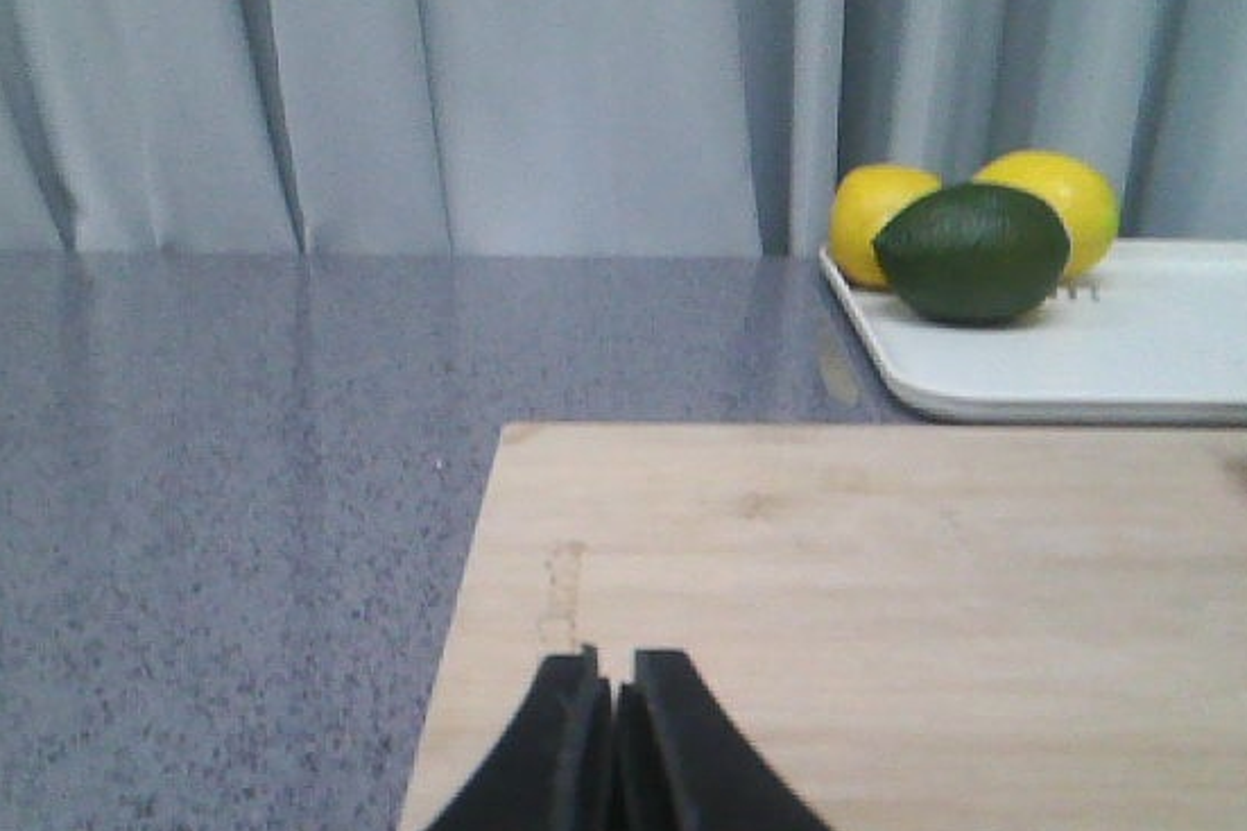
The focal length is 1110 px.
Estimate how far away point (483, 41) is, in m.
0.629
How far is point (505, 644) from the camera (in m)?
0.257
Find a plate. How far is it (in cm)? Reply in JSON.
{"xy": [1171, 336], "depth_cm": 52.6}
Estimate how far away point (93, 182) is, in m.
0.661
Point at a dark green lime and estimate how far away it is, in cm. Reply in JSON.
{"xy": [969, 254], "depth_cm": 50.3}
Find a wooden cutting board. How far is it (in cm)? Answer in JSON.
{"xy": [1030, 657], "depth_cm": 25.3}
